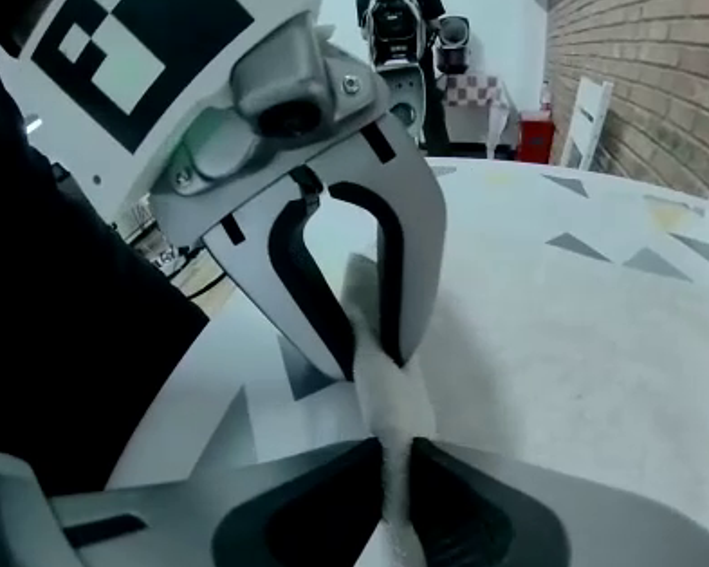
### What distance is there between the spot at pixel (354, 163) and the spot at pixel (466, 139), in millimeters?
approx. 2413 mm

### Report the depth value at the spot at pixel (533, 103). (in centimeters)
approx. 163 cm

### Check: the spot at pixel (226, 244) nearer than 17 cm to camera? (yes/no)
yes

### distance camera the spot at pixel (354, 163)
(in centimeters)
approx. 10 cm

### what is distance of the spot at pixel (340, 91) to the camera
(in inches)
approx. 3 in

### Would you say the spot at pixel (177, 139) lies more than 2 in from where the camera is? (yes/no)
yes

